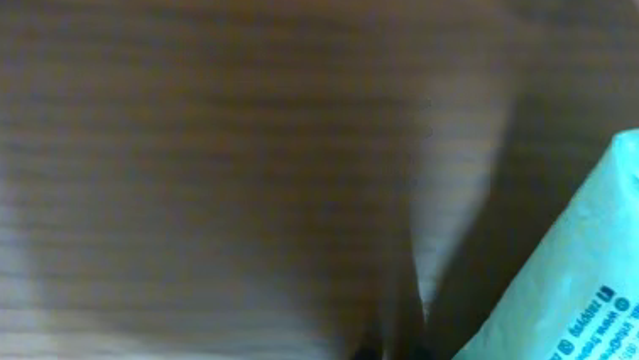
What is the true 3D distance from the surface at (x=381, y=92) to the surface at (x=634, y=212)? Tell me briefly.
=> From the surface at (x=381, y=92) to the surface at (x=634, y=212) it is 4.2 centimetres.
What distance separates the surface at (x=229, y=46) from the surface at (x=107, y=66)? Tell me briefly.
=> The estimated distance from the surface at (x=107, y=66) to the surface at (x=229, y=46) is 1.6 centimetres.
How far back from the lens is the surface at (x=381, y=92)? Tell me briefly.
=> From the lens, the surface at (x=381, y=92) is about 7.7 centimetres away.
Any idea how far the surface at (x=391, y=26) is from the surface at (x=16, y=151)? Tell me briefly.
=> Measured point to point, the surface at (x=391, y=26) and the surface at (x=16, y=151) are 5.2 centimetres apart.
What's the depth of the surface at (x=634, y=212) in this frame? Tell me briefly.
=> The depth of the surface at (x=634, y=212) is 7.7 centimetres.
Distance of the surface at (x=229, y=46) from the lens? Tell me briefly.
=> The depth of the surface at (x=229, y=46) is 7.3 centimetres.
